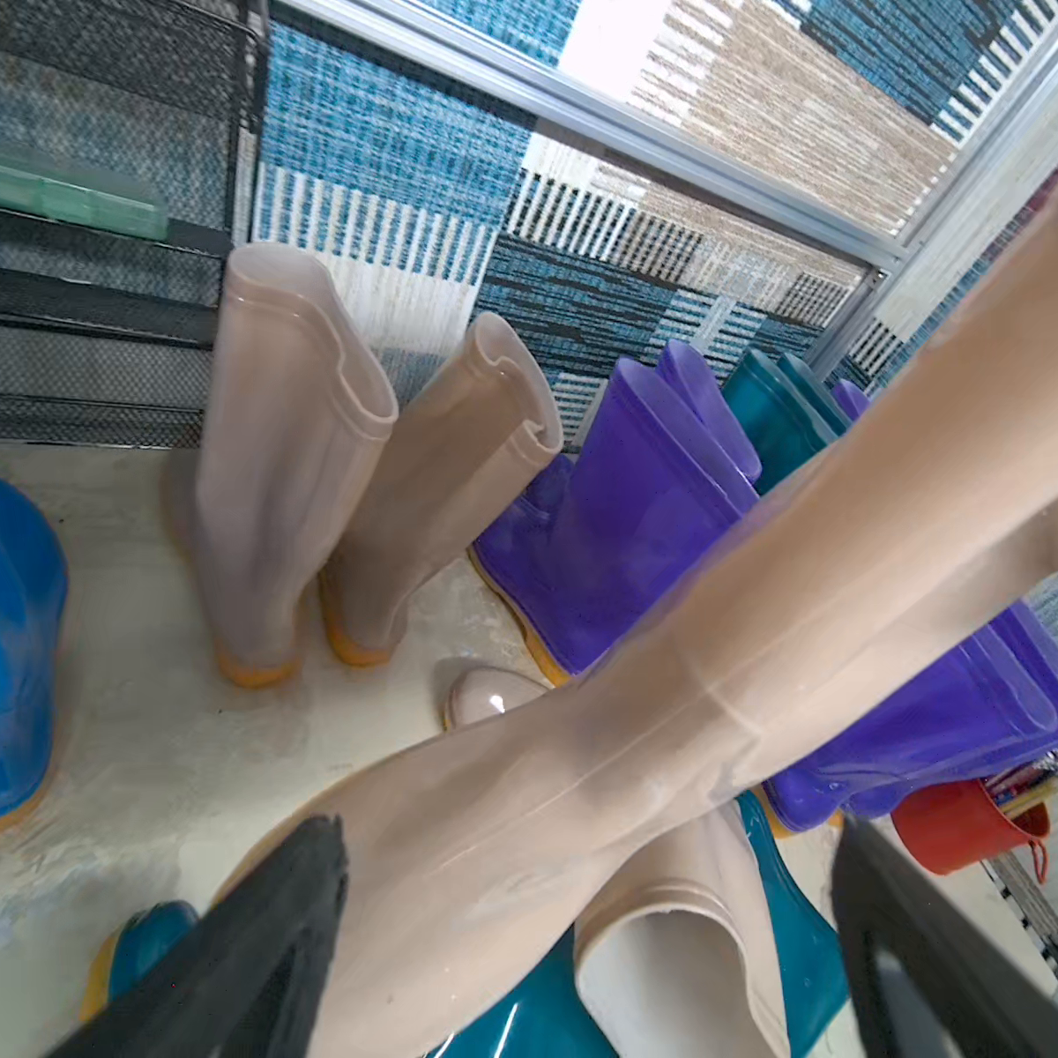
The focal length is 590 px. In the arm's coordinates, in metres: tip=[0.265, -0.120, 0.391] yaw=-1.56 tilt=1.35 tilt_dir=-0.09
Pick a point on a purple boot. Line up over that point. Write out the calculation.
Purple boot: pixel (587, 548)
Where the gripper would land: (407, 1022)
Offset right in the image ≈ 0.104 m
Offset up in the image ≈ 0.333 m
Image right, in the arm's axes = (cos(yaw), sin(yaw)) = (cos(-1.56), sin(-1.56)) = (0.011, -1.000)
Image up, in the arm's axes = (-sin(yaw), cos(yaw)) = (1.000, 0.011)
Move = offset right * image right + offset up * image up = 0.104 * (0.011, -1.000) + 0.333 * (1.000, 0.011) = (0.334, -0.100) m
Target = tip + move = (0.265, -0.120) + (0.334, -0.100) = (0.599, -0.220) m
Distance to move = sqrt(0.334^2 + (-0.100)^2) = 0.349 m
Already lined up (within 0.02 m)? 0.349 >= 0.02, so no
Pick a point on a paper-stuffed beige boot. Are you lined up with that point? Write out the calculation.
Paper-stuffed beige boot: pixel (475, 438)
Where the gripper would land: (407, 1022)
Offset right in the image ≈ -0.019 m, ignoring height (the point only appears right of the landing spot because of the viewpoint)
Offset up in the image ≈ 0.301 m
Image right, in the arm's axes = (cos(yaw), sin(yaw)) = (cos(-1.56), sin(-1.56)) = (0.011, -1.000)
Image up, in the arm's axes = (-sin(yaw), cos(yaw)) = (1.000, 0.011)
Move = offset right * image right + offset up * image up = -0.019 * (0.011, -1.000) + 0.301 * (1.000, 0.011) = (0.301, 0.022) m
Target = tip + move = (0.265, -0.120) + (0.301, 0.022) = (0.566, -0.098) m
Distance to move = sqrt(0.301^2 + 0.022^2) = 0.302 m
Lined up (within 0.02 m)? 0.302 >= 0.02, so no
